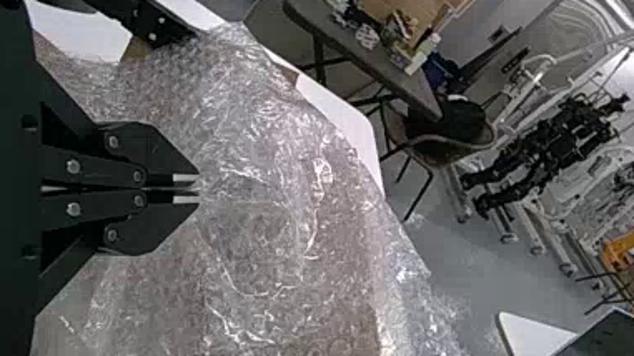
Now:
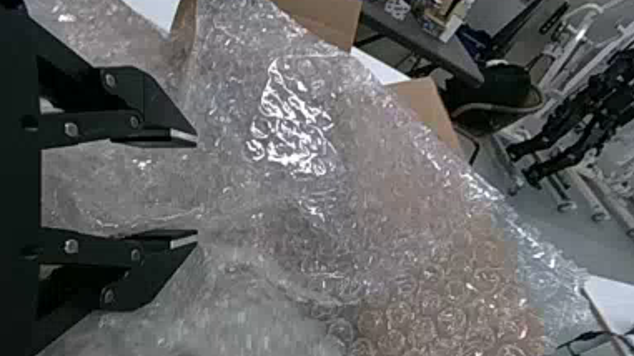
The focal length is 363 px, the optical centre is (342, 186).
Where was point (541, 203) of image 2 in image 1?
[486, 234]
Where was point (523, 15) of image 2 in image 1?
[489, 53]
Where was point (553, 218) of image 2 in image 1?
[496, 248]
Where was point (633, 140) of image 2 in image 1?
[572, 181]
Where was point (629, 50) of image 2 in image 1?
[574, 102]
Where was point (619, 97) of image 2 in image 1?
[562, 143]
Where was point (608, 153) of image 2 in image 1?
[551, 191]
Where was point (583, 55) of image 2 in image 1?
[536, 99]
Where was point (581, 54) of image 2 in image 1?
[535, 97]
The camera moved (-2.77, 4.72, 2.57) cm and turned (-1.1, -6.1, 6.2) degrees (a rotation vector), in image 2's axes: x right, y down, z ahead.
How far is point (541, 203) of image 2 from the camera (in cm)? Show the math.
In image 1: (486, 234)
Lens distortion: small
Corrected for the turn = (486, 234) rotated by (1.1, 6.1, -6.2) degrees = (537, 210)
Shift in y = 210 − 203 = 7 px, too small to triangulate
Depth by eye ≈ 281.9 cm
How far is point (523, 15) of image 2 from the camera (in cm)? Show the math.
In image 1: (489, 53)
Lens distortion: small
Corrected for the turn = (489, 53) rotated by (1.1, 6.1, -6.2) degrees = (521, 20)
Shift in y = 20 − 15 = 5 px, too small to triangulate
Depth by eye ≈ 421.2 cm
